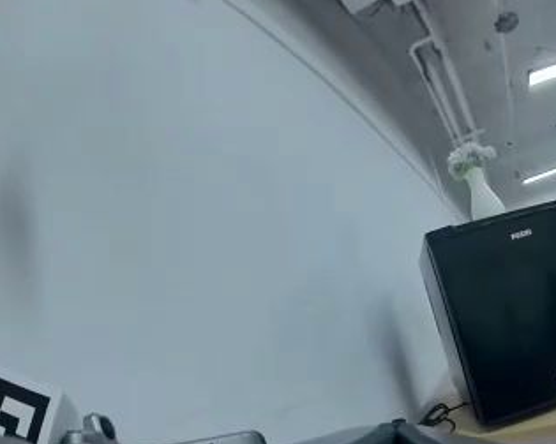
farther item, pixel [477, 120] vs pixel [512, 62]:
Pixel [477, 120].
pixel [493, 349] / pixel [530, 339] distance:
9 cm.
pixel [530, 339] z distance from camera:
34 cm.
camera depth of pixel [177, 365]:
36 cm.
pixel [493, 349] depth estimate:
38 cm.
